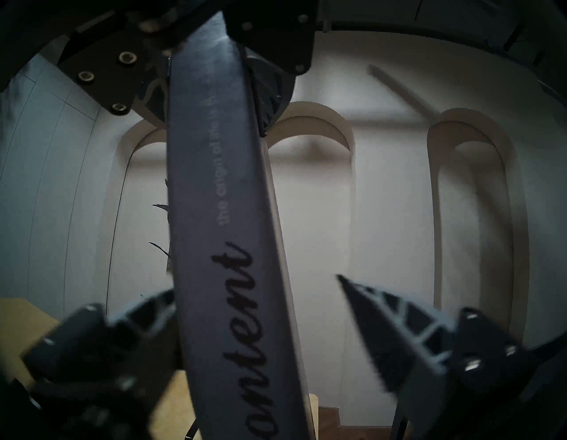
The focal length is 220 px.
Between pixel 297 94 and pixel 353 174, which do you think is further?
pixel 297 94

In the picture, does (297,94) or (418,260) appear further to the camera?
(297,94)

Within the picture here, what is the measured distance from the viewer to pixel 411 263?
48.99 inches

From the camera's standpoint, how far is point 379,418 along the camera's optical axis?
112.1cm

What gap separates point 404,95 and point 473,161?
751 mm

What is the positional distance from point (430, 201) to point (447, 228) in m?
0.319

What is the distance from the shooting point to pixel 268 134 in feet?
5.817

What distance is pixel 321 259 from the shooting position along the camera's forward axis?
1516 millimetres

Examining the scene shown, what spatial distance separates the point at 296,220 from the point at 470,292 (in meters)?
1.356

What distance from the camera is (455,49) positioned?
1.447 metres

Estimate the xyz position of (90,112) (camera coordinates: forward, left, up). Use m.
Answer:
(1.818, 1.943, 1.094)

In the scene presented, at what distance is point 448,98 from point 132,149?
283.5 centimetres

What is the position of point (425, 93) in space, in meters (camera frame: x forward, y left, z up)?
(1.424, -1.096, 0.955)

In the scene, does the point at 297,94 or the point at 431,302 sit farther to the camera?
the point at 297,94

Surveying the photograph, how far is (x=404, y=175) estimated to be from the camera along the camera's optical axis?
134.7cm

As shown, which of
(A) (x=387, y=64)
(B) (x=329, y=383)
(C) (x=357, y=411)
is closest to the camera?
(C) (x=357, y=411)

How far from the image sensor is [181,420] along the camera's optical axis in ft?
1.022

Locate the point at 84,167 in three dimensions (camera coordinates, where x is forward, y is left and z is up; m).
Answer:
(1.832, 1.946, 0.519)

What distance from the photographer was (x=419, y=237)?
126.3 cm

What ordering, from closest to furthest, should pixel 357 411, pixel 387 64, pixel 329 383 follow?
pixel 357 411 < pixel 329 383 < pixel 387 64

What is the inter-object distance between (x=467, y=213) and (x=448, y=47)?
1492mm

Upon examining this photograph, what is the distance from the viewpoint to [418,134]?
138.0cm

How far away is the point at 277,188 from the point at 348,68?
111.5cm
